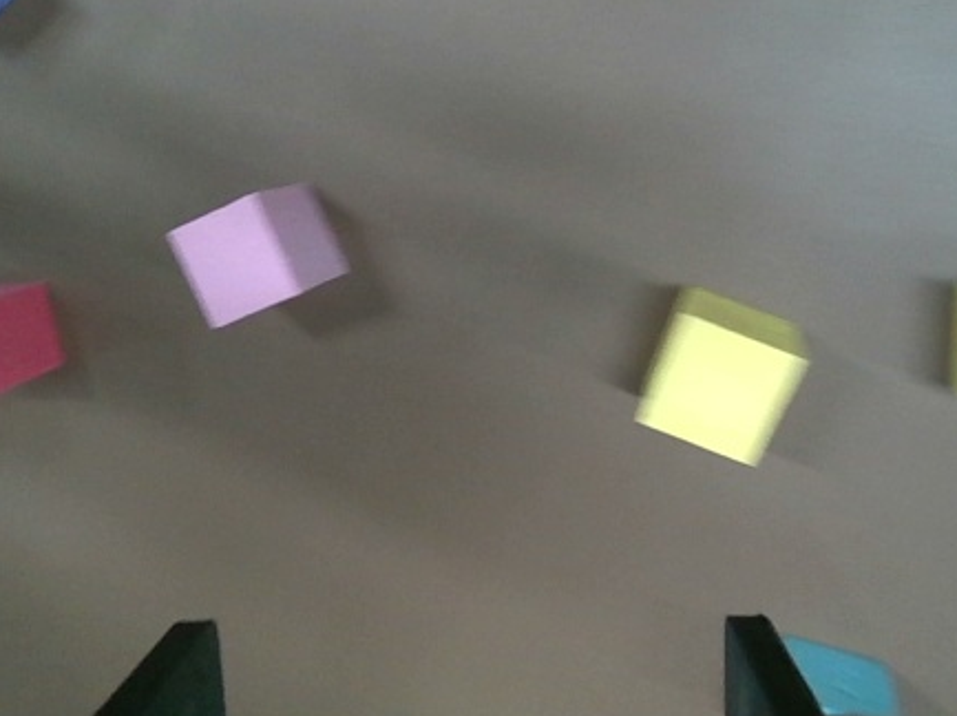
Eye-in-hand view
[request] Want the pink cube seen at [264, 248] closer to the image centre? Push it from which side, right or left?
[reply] left
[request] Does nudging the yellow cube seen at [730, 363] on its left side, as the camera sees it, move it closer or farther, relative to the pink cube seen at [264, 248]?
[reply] farther
